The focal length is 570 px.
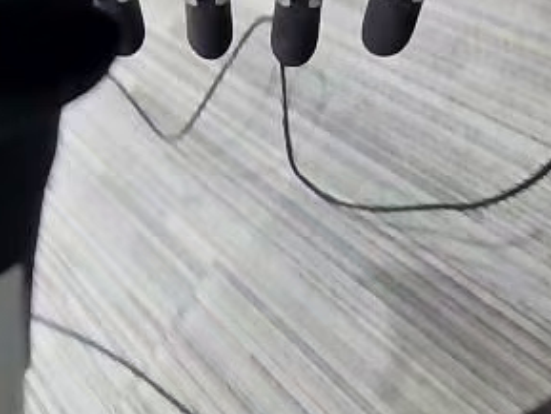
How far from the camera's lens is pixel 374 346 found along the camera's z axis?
2.017 ft

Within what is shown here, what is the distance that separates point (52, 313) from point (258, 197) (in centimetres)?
34.9

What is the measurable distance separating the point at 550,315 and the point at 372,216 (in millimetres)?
183

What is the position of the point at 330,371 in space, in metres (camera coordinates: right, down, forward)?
(0.055, 0.170, 0.627)

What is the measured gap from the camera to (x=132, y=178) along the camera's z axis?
794 mm

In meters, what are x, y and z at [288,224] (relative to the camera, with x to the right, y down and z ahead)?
(0.014, 0.020, 0.682)

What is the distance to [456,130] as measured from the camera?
63.2 cm

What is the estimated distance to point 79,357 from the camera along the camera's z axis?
75.8cm

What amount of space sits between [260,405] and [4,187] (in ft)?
2.046

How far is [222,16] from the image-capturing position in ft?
0.871

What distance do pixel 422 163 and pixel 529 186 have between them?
0.331ft

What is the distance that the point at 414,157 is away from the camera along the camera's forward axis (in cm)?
64.4

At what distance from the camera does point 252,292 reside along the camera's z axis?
2.232 ft

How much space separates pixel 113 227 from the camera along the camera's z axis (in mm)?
786

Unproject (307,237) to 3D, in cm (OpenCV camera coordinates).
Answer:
(3.5, 3.4, 67.0)

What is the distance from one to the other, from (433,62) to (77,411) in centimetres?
61.2

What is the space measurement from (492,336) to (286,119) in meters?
0.324

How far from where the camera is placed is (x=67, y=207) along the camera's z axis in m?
0.832
